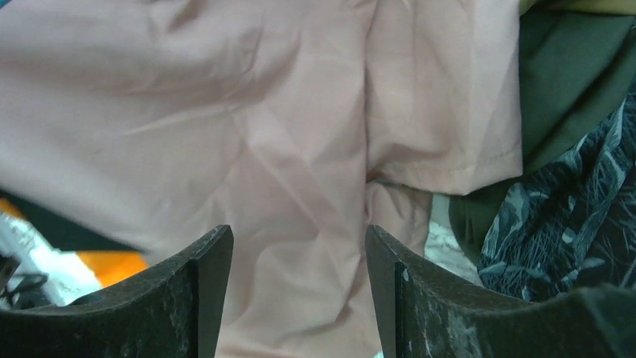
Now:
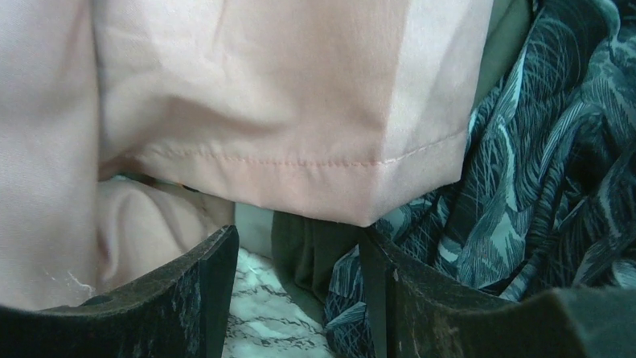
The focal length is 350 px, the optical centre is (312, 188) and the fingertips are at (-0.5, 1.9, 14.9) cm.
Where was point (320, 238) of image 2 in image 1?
[474, 214]
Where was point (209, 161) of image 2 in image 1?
[412, 171]
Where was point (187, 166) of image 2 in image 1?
[403, 174]
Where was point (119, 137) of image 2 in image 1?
[373, 162]
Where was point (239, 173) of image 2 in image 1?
[425, 176]
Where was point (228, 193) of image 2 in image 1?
[420, 186]
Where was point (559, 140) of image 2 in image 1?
out of view
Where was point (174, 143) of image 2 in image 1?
[397, 163]
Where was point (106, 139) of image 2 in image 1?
[369, 163]
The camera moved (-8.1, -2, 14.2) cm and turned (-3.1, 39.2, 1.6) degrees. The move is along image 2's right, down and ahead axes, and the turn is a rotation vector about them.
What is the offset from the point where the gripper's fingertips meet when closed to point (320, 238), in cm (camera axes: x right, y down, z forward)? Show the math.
In image 1: (474, 214)
Lens distortion: small
Corrected for the turn = (474, 214) rotated by (3.1, -39.2, -1.6) degrees = (223, 192)
Shift in x = 223 - 320 = -97 px
Pixels from centre = 223 - 312 = -89 px
Depth = (focal length × move right - pixels from centre × move ahead) / shift = (350 × (-8.1) - (-89) × 14.2) / (-97) = (-2835 - (-1263.8)) / (-97) = -1571.2 / (-97) = 16.2 cm
Right of the camera = (x - centre x) × depth / focal length = (320 - 312) × 16.2 / 350 = 0.4 cm
Down from the camera = (y - centre y) × depth / focal length = (238 - 188) × 16.2 / 350 = 2.3 cm
Offset = (right, down, depth) - fingertips = (0.4, 2.3, 16.2) - (-0.5, 1.9, 14.9) = (0.9, 0.4, 1.3) cm
Between the fingers? maybe
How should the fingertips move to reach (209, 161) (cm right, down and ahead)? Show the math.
In image 1: (412, 171)
Lens distortion: small
Corrected for the turn = (412, 171) rotated by (3.1, -39.2, -1.6) degrees = (161, 151)
Shift in x = 161 - 209 = -48 px
Pixels from centre = 161 - 312 = -151 px
Depth = (focal length × move right - pixels from centre × move ahead) / shift = (350 × (-8.1) - (-151) × 14.2) / (-48) = (-2835 - (-2144.2)) / (-48) = -690.8 / (-48) = 14.4 cm
Right of the camera = (x - centre x) × depth / focal length = (209 - 312) × 14.4 / 350 = -4.2 cm
Down from the camera = (y - centre y) × depth / focal length = (161 - 188) × 14.4 / 350 = -1.1 cm
Offset = (right, down, depth) - fingertips = (-4.2, -1.1, 14.4) - (-0.5, 1.9, 14.9) = (-3.7, -3.0, -0.5) cm
Between the fingers? no
